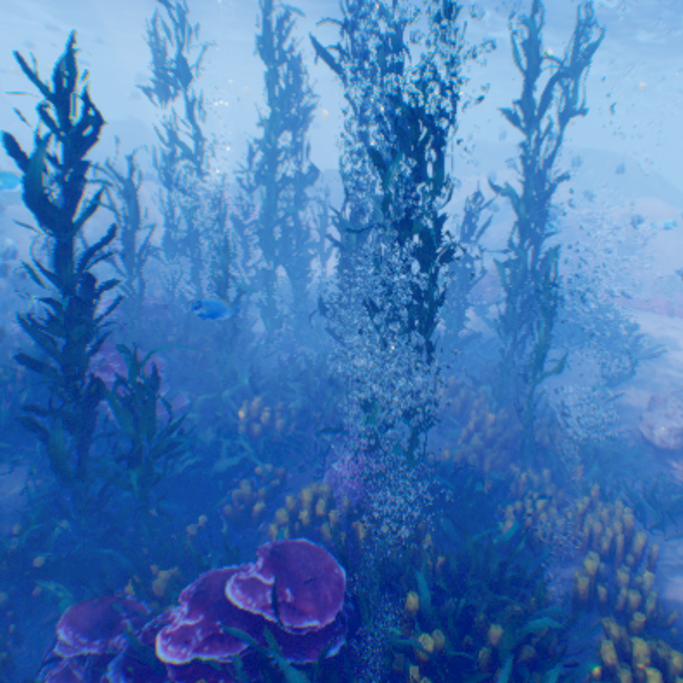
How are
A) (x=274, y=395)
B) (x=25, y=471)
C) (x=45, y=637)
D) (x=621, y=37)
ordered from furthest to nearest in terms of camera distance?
(x=621, y=37) > (x=274, y=395) > (x=25, y=471) > (x=45, y=637)

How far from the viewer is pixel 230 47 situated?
45.6 metres

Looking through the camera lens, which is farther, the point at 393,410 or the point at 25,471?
the point at 25,471

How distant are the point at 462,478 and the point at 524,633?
3206 mm

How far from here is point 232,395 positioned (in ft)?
35.2

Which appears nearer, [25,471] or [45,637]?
[45,637]

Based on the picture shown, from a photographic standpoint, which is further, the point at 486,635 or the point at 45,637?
the point at 45,637

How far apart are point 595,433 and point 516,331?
3.07 metres

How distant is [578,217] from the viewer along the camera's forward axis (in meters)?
26.3

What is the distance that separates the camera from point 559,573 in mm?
7305

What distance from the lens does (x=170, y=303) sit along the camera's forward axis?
549 inches

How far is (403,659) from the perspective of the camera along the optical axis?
5.24 meters

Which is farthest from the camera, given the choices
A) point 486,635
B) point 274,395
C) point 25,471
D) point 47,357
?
point 274,395

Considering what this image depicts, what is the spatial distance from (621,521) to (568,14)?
2663 cm

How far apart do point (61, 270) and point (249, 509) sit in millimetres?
4233

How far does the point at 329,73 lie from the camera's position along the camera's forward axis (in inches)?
2212

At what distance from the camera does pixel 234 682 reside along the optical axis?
523 centimetres

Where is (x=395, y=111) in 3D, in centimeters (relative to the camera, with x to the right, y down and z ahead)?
(81, -341, 782)

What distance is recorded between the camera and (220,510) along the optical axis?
8.77 metres

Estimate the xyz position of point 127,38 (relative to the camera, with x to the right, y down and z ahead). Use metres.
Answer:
(-17.96, -25.78, 46.48)

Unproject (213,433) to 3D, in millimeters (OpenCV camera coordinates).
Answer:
(-2039, 1447, 9557)

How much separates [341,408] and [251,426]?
5.29 ft

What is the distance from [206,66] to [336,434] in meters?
61.6
